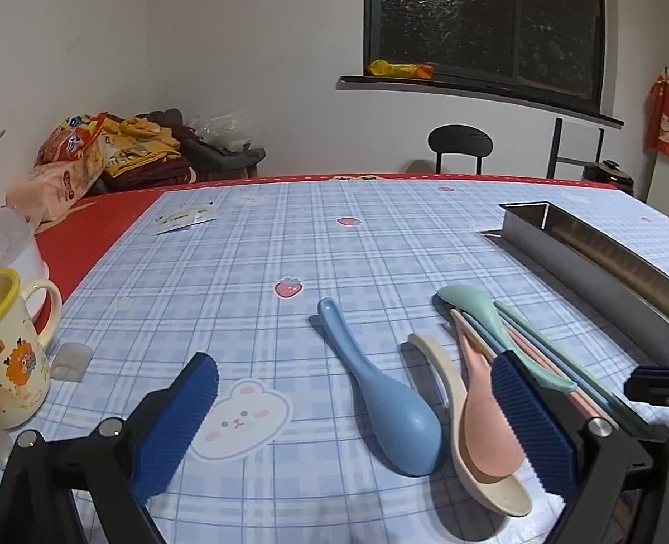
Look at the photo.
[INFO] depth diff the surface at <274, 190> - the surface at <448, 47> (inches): -26.2
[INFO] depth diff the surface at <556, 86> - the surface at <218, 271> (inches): 39.4
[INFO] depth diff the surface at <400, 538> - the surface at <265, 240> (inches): -10.6
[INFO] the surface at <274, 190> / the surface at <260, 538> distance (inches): 19.8
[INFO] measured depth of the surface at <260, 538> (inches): 4.9
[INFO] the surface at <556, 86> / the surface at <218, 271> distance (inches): 74.5
